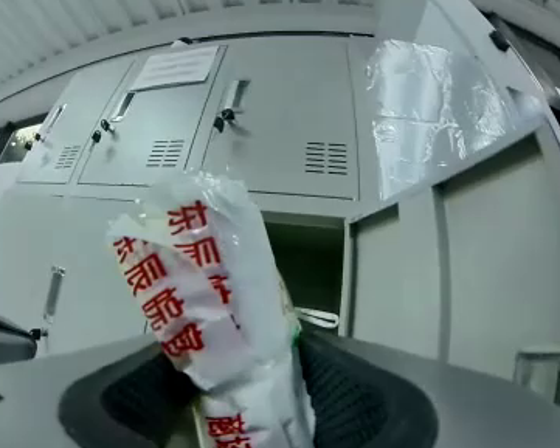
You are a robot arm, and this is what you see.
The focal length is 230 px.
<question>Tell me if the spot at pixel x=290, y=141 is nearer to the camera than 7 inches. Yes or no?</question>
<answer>no</answer>
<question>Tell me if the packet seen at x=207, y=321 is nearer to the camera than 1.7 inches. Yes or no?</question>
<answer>no</answer>
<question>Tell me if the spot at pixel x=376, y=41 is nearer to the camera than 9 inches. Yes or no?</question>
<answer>no</answer>
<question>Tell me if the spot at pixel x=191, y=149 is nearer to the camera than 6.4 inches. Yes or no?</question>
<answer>no</answer>
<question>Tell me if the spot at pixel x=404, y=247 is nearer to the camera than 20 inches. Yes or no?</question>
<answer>yes</answer>
